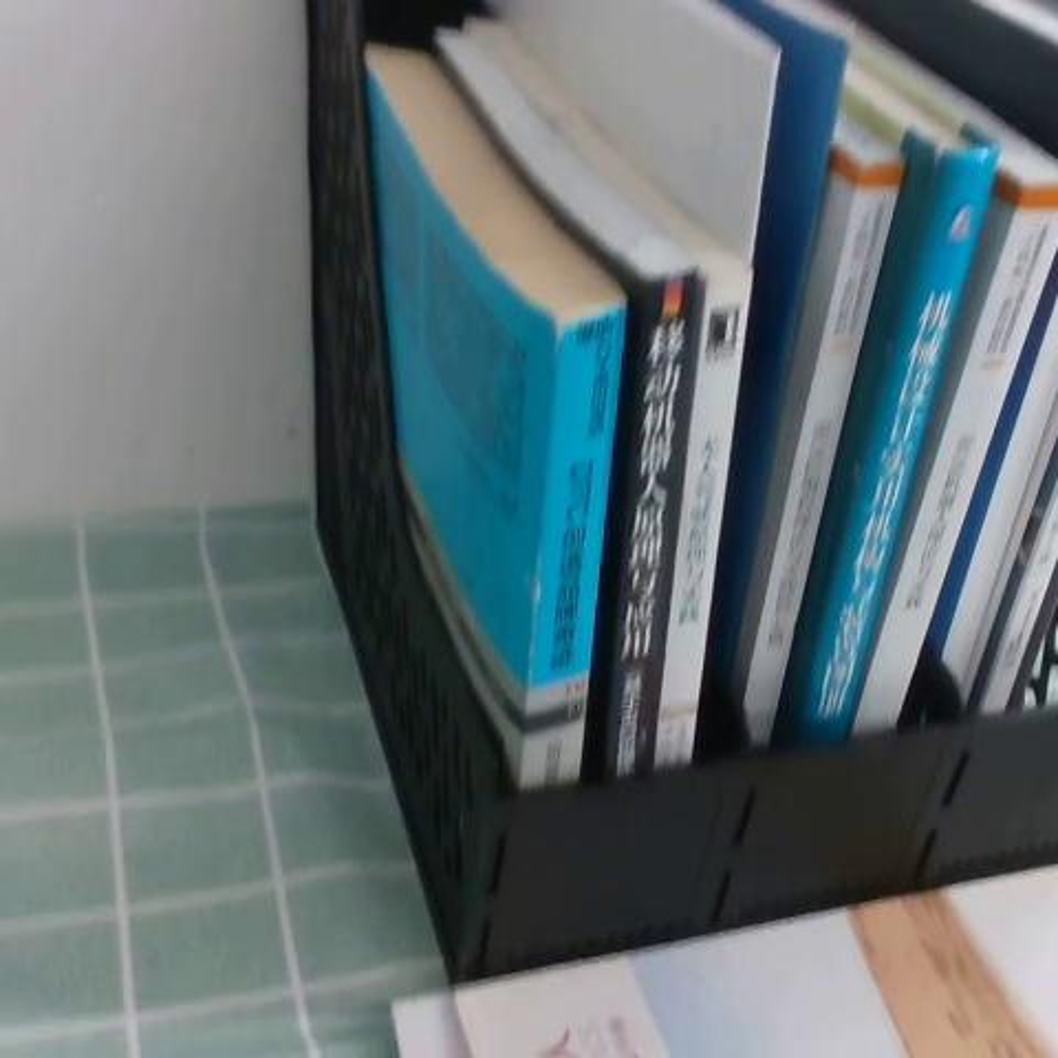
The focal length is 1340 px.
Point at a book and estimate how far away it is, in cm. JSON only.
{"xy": [505, 428], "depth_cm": 33.8}
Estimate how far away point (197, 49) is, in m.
0.515
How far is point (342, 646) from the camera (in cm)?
58.0
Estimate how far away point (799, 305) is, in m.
0.358
